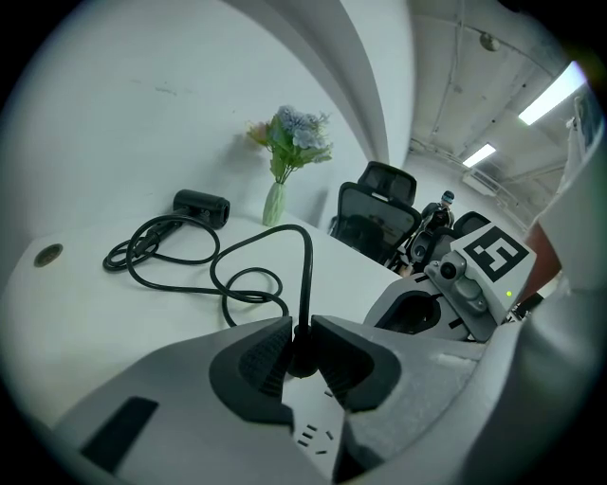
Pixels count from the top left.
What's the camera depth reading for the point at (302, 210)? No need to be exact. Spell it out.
Eighty centimetres.

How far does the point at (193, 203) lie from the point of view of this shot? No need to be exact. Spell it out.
Twenty-six centimetres.

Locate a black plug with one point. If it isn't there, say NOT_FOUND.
(303, 339)

